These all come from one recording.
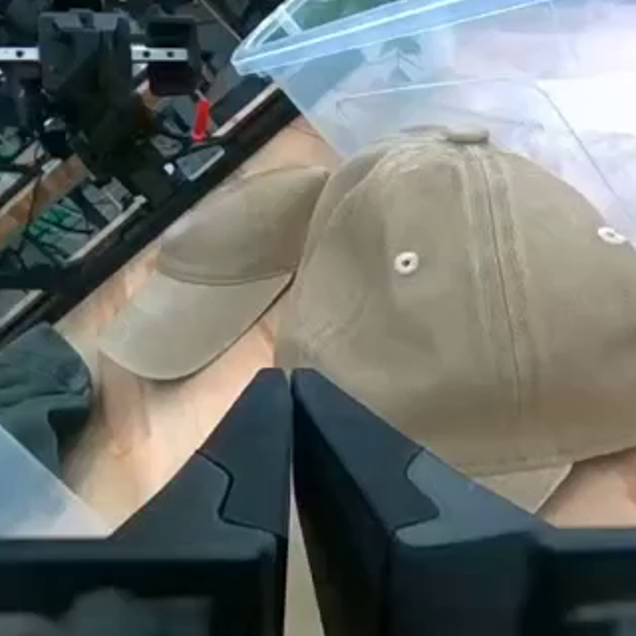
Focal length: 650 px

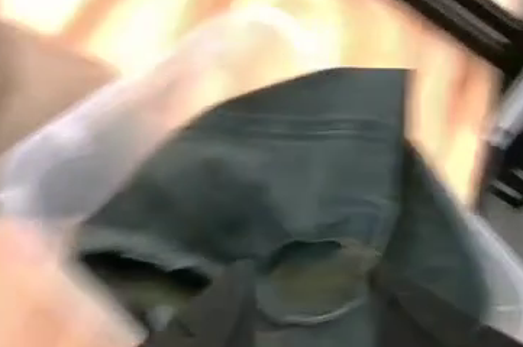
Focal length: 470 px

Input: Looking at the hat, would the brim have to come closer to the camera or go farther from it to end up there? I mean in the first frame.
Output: closer
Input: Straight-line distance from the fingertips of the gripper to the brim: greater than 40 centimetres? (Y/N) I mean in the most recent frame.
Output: N
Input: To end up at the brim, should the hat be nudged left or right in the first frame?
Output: left
